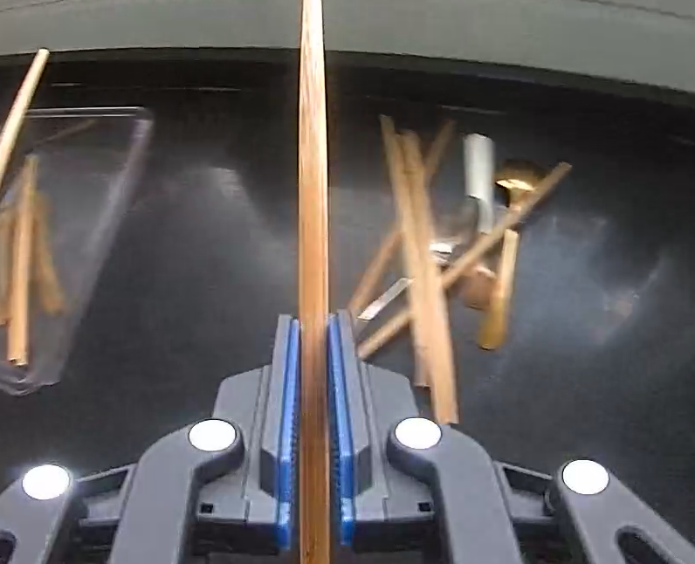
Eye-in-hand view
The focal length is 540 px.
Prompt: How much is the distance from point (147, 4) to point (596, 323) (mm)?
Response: 454 mm

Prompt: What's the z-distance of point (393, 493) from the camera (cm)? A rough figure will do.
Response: 8 cm

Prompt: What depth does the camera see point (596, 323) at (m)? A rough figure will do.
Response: 0.33 m

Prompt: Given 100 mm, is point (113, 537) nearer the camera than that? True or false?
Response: true

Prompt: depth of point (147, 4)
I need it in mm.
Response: 417 mm

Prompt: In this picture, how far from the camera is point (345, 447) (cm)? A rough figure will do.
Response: 8 cm

